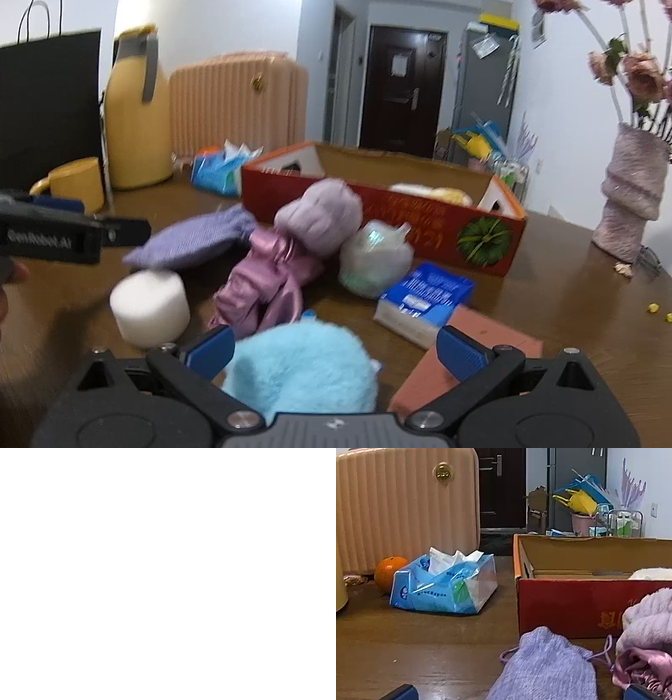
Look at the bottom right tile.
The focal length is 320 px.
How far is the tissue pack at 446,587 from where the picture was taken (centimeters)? 40.2
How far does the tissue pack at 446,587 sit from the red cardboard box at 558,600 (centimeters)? 15.3
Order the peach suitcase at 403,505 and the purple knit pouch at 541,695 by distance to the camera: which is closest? purple knit pouch
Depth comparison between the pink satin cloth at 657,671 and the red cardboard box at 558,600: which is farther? red cardboard box
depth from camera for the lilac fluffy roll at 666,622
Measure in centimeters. 23.8
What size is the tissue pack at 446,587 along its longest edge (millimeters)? 150
